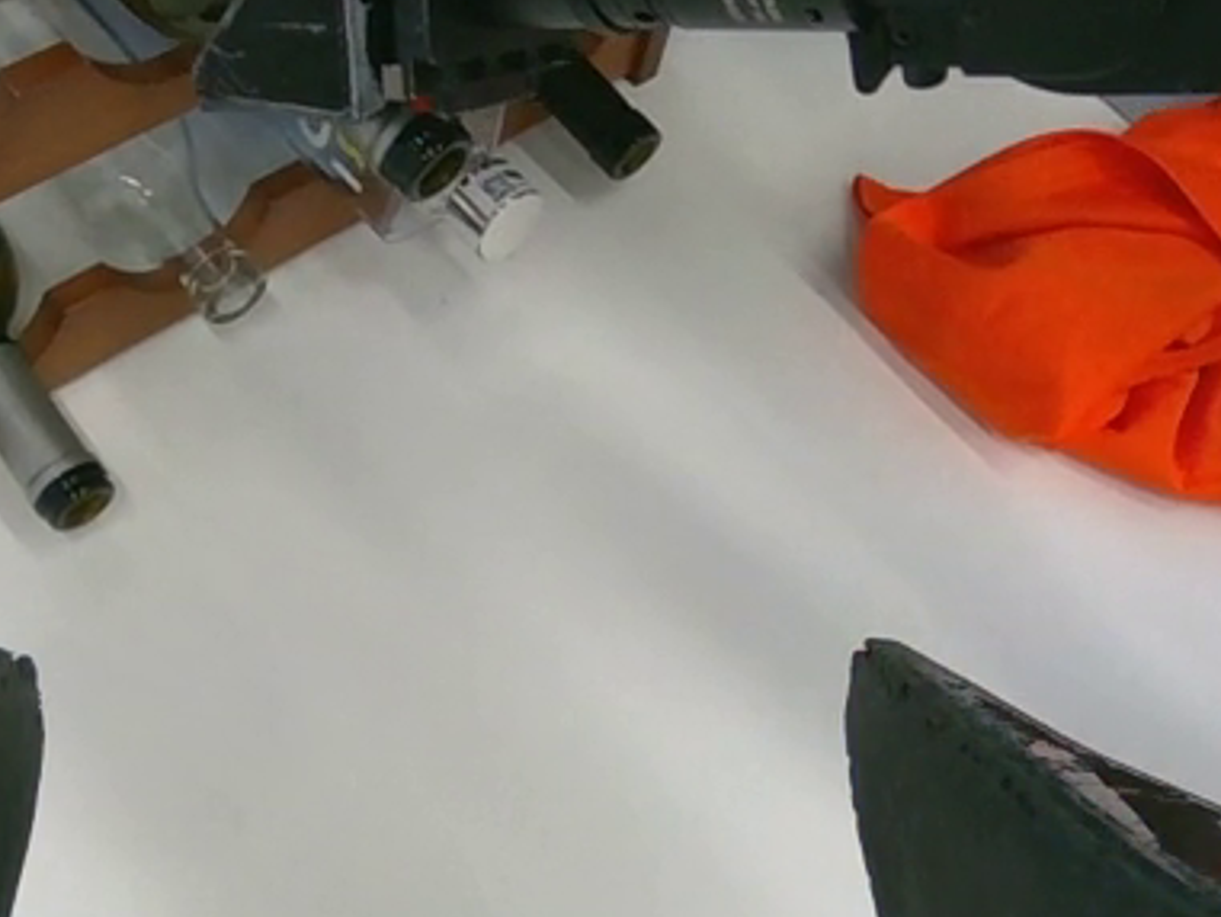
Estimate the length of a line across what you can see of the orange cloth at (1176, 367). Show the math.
Actual size ≈ 15.5 cm
Edges: (1121, 136), (1208, 501)
Size in the image = sqrt((1208 - 1121)^2 + (501 - 136)^2) = 375 px
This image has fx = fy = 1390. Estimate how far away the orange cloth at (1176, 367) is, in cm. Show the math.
Distance from the camera = focal length * actual size / size in the image = 1390 * 15.5 / 375 = 57.5 cm
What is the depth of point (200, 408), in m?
0.556
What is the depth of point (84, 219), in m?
0.556
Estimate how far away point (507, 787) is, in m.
0.490
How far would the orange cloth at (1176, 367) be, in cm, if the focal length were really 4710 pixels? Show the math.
Distance from the camera = focal length * actual size / size in the image = 4710 * 15.5 / 375 = 194.7 cm
